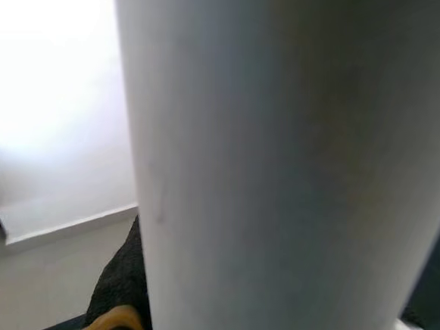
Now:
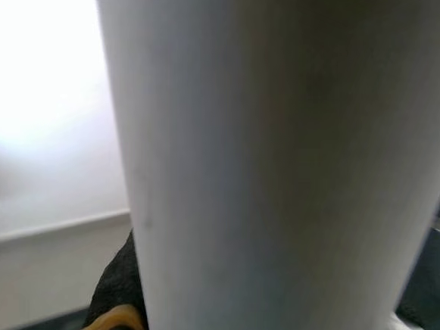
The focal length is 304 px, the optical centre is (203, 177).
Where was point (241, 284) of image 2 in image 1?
out of view
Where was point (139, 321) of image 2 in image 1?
on the gripper
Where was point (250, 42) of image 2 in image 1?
out of view
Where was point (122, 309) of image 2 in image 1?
on the gripper
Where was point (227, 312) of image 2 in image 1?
out of view
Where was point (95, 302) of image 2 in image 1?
on the gripper
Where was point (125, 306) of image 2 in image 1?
on the gripper
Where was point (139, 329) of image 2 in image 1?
on the gripper
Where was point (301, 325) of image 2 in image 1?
out of view
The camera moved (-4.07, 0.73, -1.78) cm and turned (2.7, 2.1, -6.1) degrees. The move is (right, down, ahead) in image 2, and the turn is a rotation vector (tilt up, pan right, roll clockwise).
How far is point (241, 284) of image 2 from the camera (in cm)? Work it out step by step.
Same point in image 1: out of view, so can't triangulate
Depth ≈ 5.2 cm
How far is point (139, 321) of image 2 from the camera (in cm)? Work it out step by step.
Same point in image 1: it moves with the camera, so can't triangulate
Depth ≈ 6.3 cm
